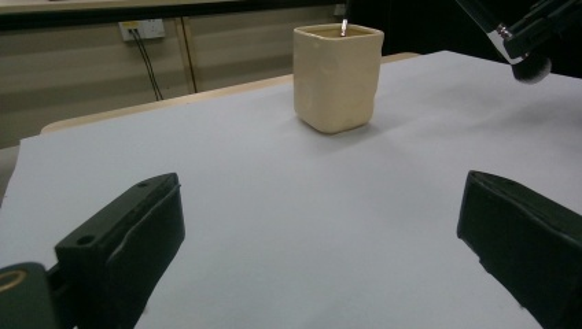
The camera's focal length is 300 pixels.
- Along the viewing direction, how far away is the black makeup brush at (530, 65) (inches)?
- Roughly 13.3 inches from the viewpoint.
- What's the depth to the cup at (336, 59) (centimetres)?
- The camera is 29.9 centimetres from the cup at (336, 59).
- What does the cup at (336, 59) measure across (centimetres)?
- 9.5 centimetres
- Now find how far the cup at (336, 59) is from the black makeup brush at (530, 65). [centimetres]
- I'd say 23.1 centimetres.
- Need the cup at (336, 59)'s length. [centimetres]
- Looks like 13.7 centimetres.
